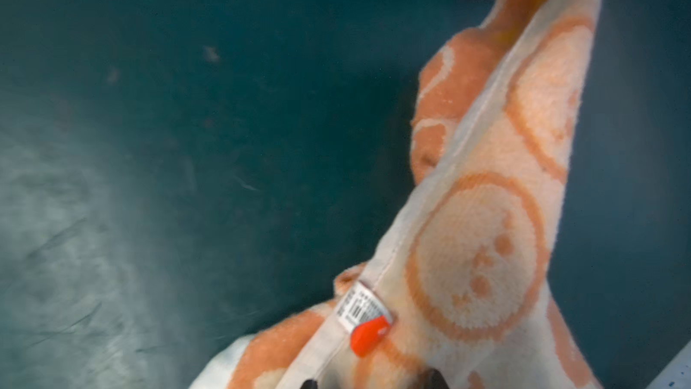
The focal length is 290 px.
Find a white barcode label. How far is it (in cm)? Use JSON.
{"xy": [361, 306], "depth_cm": 9.7}
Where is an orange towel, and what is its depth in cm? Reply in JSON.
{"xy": [455, 271], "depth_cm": 9.4}
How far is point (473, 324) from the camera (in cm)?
9.5
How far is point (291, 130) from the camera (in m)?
0.138
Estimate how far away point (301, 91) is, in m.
0.141
